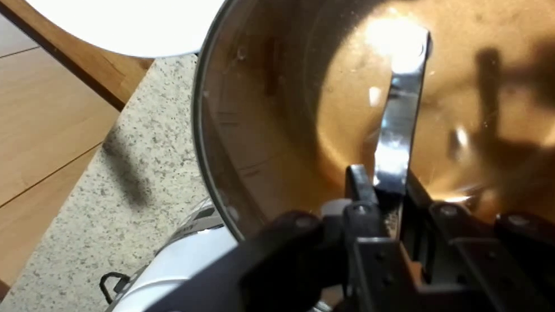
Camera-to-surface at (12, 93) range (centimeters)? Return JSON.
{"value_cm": 131}
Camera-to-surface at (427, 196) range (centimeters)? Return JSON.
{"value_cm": 14}
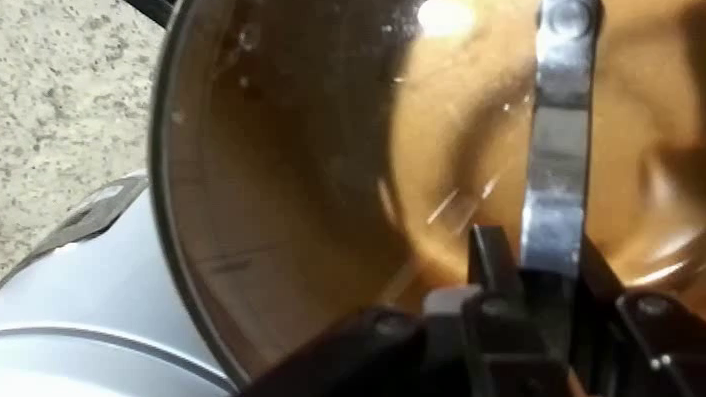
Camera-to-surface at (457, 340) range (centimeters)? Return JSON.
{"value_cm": 12}
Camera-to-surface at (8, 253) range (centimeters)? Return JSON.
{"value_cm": 62}
